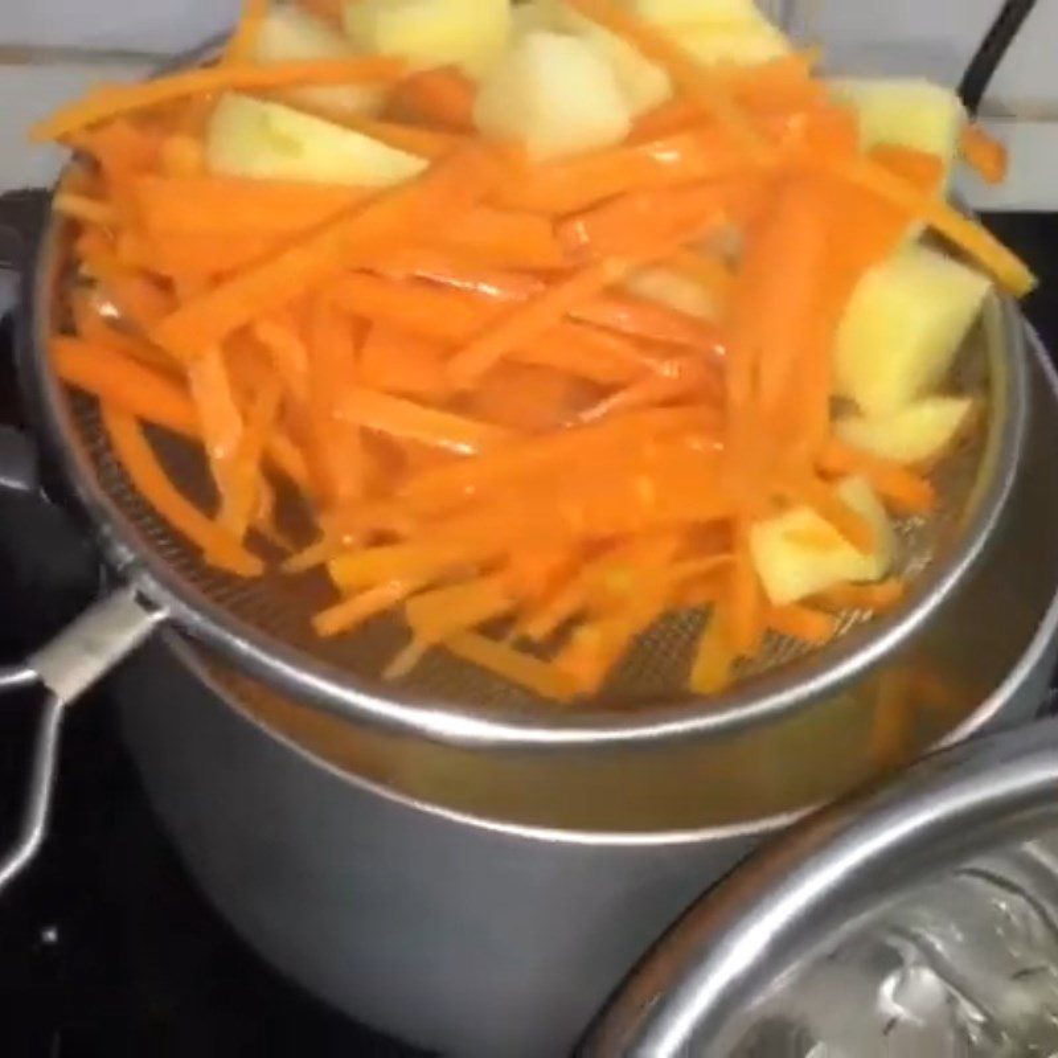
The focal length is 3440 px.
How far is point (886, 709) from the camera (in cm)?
73.2
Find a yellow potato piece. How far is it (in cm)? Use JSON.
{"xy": [299, 148], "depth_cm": 72.3}
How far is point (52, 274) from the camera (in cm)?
74.8
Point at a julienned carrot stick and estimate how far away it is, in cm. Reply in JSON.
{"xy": [208, 85], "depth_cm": 73.6}
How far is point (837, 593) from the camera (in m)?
0.720
